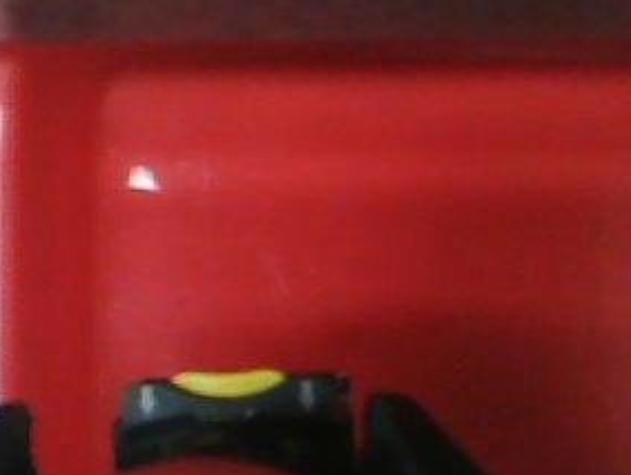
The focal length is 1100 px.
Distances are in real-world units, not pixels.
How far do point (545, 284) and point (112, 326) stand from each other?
3.03 inches

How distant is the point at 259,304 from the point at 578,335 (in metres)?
0.056

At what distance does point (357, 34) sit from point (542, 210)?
66 millimetres

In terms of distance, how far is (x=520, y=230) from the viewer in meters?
0.202

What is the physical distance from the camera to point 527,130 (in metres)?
0.203

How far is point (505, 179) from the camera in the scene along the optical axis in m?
0.202

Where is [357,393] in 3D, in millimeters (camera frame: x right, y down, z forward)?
(7, 27, 196)

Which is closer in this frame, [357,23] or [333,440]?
[333,440]

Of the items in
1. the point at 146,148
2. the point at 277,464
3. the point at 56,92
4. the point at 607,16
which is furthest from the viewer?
the point at 146,148

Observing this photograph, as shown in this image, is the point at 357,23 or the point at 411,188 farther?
the point at 411,188

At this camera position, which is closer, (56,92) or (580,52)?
(56,92)

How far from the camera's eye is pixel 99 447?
0.185 m

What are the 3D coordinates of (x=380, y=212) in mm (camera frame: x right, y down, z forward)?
(11, -4, 199)

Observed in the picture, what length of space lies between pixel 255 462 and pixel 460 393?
0.106 metres

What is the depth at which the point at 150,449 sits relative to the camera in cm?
10.0

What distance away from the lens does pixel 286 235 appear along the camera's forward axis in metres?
0.197

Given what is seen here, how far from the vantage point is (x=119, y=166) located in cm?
19.2

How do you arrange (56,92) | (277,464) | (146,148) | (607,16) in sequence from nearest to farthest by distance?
1. (277,464)
2. (607,16)
3. (56,92)
4. (146,148)

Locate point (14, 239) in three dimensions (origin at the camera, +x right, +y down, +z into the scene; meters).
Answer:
(-0.046, 0.000, 0.163)

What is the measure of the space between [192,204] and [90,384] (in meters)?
0.037

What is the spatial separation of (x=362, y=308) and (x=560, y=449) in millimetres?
42

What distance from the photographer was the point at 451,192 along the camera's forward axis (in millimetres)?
201

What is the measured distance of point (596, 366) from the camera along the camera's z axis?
20.1 cm
